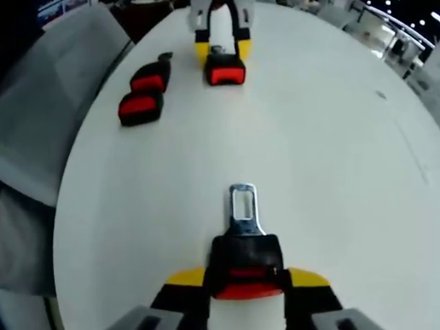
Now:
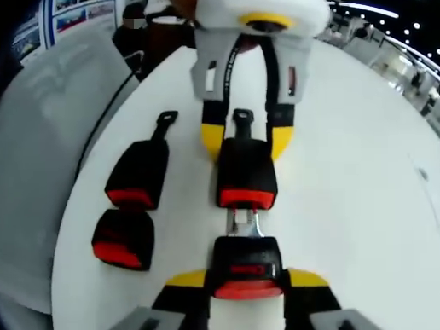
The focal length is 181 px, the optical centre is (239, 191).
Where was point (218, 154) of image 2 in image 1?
[205, 62]
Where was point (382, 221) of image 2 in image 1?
[335, 105]
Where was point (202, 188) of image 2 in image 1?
[195, 81]
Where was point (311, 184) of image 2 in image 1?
[271, 79]
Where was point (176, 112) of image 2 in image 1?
[171, 53]
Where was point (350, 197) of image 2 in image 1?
[303, 88]
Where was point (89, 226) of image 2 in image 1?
[109, 117]
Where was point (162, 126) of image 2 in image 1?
[162, 59]
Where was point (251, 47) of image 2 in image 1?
[223, 4]
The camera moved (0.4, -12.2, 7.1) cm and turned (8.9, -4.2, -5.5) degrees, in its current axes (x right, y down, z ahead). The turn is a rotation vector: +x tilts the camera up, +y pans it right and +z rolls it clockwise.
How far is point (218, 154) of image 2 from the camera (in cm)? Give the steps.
In image 1: (205, 62)
Lens distortion: too large to triangulate
Depth by eye ~ 17.3 cm
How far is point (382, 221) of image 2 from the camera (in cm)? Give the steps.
In image 1: (335, 105)
Lens distortion: too large to triangulate
Depth by eye ~ 17.1 cm
